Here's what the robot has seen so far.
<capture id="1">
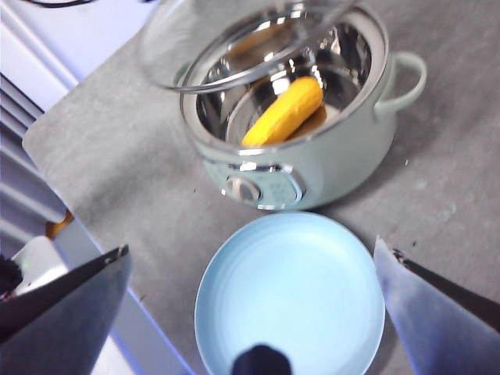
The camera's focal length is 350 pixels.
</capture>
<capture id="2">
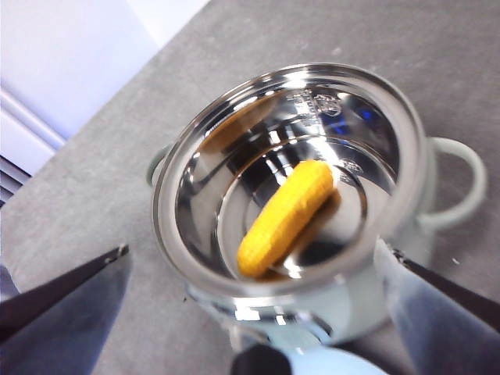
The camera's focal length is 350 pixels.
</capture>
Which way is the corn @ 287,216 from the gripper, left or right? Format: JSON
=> {"result": "right"}
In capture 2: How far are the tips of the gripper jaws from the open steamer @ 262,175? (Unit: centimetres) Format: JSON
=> {"result_cm": 27.9}
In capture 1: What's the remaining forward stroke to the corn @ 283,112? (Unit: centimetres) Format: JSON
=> {"result_cm": 31.2}
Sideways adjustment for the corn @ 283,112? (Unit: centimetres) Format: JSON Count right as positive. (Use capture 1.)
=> {"right_cm": 3.3}
